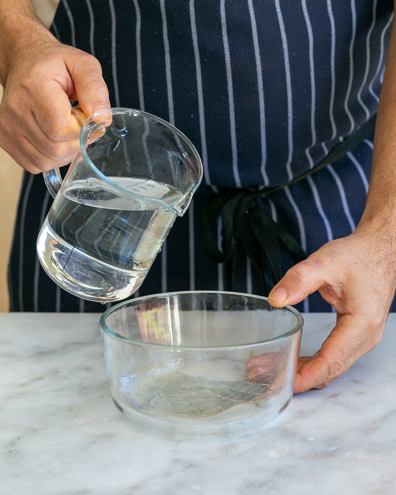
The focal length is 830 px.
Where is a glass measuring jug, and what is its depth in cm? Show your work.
Position in the image: (115, 203)
Edge pixels: (73, 292), (157, 117)
Apparent size = √((157 - 73)² + (292 - 117)²) = 194 px
True size ≈ 17.1 cm
Depth = focal length × true size / apparent size = 830 × 17.1 / 194 = 73.2 cm
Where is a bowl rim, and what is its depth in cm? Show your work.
Position in the image: (194, 347)
Edge pixels: (99, 323), (302, 324)
Apparent size = √((302 - 99)² + (324 - 323)²) = 203 px
True size ≈ 16.4 cm
Depth = focal length × true size / apparent size = 830 × 16.4 / 203 = 67.1 cm
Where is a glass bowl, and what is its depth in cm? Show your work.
Position in the image: (201, 359)
Edge pixels: (104, 355), (296, 361)
Apparent size = √((296 - 104)² + (361 - 355)²) = 192 px
True size ≈ 15.9 cm
Depth = focal length × true size / apparent size = 830 × 15.9 / 192 = 68.7 cm
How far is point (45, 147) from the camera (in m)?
0.820
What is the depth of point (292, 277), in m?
0.728
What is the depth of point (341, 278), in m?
0.754
